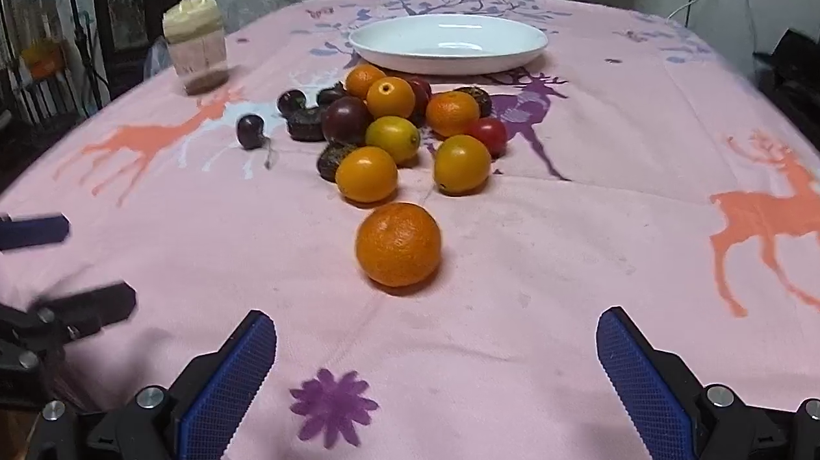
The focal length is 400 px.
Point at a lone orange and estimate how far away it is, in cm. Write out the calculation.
Position in the image: (397, 244)
Edges: (396, 201), (399, 289)
Size in pixels = sqrt((399 - 396)^2 + (289 - 201)^2) = 88 px
Actual size ≈ 4.4 cm
Depth = focal length * actual size / size in pixels = 400 * 4.4 / 88 = 20.0 cm
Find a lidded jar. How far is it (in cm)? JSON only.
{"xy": [197, 48], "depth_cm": 40.8}
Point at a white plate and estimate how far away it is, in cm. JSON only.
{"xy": [448, 43], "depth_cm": 54.0}
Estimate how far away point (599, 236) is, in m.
0.23
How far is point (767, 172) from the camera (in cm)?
27.2
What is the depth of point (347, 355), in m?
0.15
